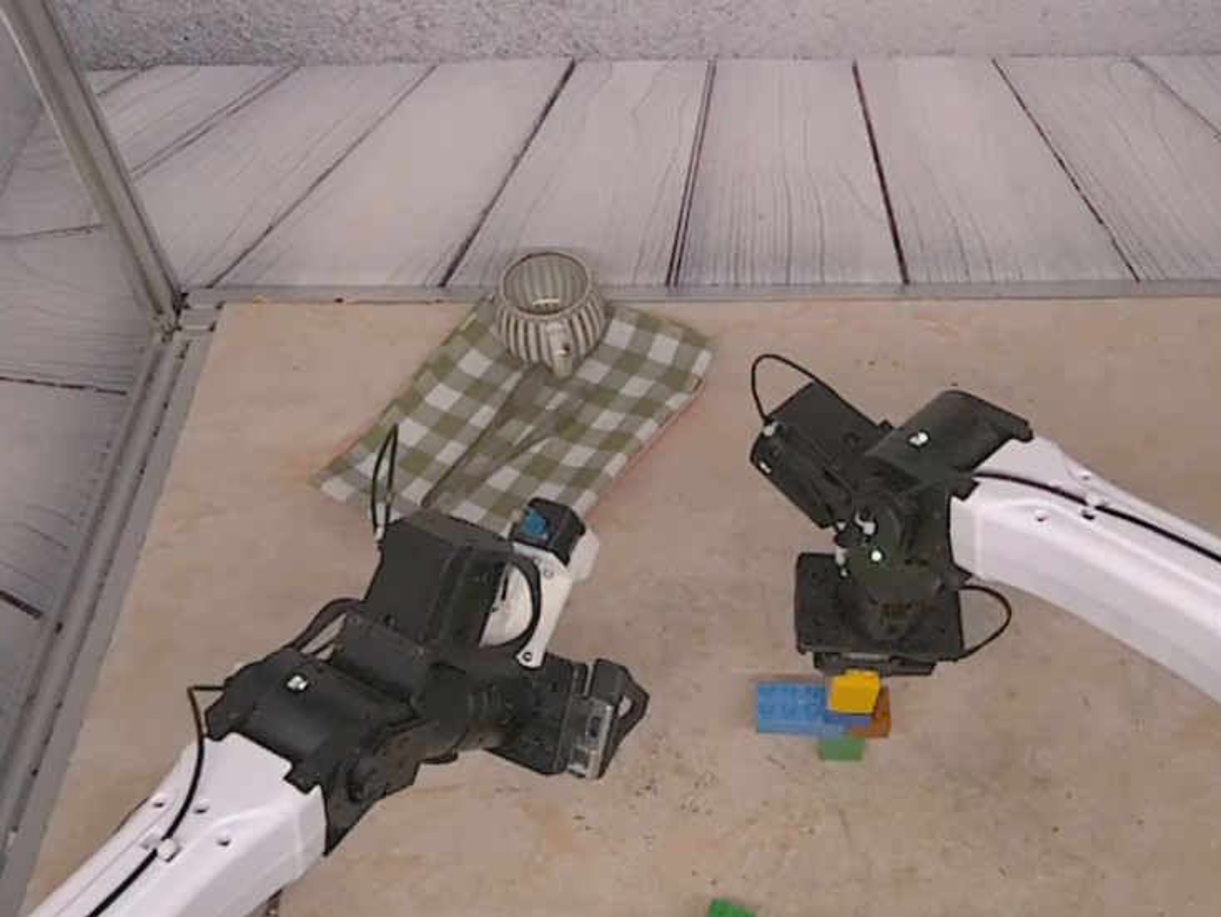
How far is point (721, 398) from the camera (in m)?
1.15
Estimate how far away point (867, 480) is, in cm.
62.6
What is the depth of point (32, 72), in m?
1.04
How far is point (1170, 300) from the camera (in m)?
1.24
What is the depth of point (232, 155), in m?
1.16
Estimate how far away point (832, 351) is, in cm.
120.3
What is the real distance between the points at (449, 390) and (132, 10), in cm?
41.1
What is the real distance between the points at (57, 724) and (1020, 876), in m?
0.73
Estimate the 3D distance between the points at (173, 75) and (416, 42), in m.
0.22
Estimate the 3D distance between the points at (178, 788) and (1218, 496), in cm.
87.0
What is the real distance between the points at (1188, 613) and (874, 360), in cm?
66.8
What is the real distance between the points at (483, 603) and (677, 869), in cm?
34.1
